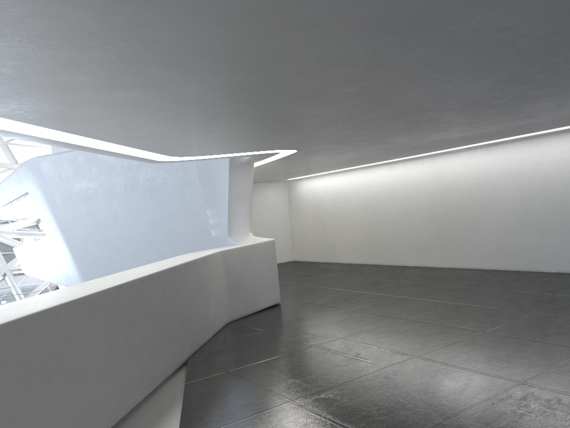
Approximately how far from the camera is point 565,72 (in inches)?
260

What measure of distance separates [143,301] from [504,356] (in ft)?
17.6

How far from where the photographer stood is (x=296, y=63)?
4.89m

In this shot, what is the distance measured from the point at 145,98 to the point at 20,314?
8.37 feet

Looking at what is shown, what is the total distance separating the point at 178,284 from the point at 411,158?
1119 cm

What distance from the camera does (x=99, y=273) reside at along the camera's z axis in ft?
65.0

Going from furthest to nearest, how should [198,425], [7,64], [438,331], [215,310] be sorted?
[215,310] > [438,331] > [198,425] > [7,64]

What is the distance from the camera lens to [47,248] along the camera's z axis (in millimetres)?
25211

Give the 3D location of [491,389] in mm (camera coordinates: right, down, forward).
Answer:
(2538, 2161, 6075)

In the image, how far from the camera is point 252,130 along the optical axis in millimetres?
8380

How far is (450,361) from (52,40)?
649 cm

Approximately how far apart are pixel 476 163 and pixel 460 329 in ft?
26.4

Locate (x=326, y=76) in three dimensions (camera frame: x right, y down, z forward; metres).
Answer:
(0.47, -1.54, 5.54)

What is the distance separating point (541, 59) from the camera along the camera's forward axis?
19.3ft

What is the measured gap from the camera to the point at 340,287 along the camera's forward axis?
578 inches

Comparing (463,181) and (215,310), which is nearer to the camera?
(215,310)

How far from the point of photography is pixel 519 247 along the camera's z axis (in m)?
14.6

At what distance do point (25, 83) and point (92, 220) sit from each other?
53.7ft

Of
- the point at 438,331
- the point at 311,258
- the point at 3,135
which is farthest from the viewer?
the point at 311,258

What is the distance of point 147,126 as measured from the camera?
6.88 m

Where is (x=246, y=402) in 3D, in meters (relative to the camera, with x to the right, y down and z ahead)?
(-0.50, 2.45, 6.43)

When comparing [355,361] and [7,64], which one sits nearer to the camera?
[7,64]

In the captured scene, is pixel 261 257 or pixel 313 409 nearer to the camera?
pixel 313 409
